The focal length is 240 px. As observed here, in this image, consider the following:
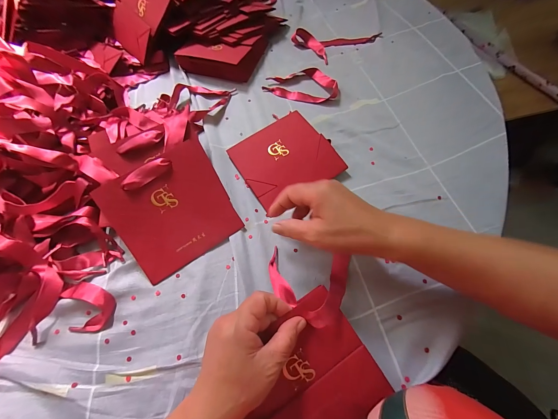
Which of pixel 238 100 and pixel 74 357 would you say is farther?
pixel 238 100

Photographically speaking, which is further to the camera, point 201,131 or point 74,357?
point 201,131

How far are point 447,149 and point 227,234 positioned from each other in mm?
365

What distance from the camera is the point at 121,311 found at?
0.296 m

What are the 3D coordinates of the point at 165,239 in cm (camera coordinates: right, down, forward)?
(-14.7, 3.8, 31.2)

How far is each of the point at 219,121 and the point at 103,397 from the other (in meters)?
0.406

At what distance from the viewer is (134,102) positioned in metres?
0.471

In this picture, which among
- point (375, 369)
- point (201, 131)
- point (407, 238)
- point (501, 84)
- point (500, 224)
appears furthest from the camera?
point (501, 84)

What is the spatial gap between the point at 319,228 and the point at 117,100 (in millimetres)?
455

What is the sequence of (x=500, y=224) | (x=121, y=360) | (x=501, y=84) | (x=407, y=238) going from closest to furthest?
(x=407, y=238)
(x=121, y=360)
(x=500, y=224)
(x=501, y=84)

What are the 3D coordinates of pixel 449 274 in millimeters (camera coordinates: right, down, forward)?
(159, 61, 224)

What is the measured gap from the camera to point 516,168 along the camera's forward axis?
1.309 metres

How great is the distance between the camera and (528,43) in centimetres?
112.1

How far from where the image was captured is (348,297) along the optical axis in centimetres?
29.3

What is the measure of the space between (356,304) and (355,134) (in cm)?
26.8

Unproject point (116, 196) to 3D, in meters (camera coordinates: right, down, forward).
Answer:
(-0.204, -0.016, 0.302)

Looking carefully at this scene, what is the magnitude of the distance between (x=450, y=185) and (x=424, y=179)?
0.117 ft

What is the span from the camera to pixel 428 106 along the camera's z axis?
43.5 cm

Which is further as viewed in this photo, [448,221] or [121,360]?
[448,221]

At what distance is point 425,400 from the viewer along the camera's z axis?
199mm

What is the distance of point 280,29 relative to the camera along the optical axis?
55.8 centimetres

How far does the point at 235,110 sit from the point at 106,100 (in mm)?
236

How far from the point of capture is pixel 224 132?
42.0cm
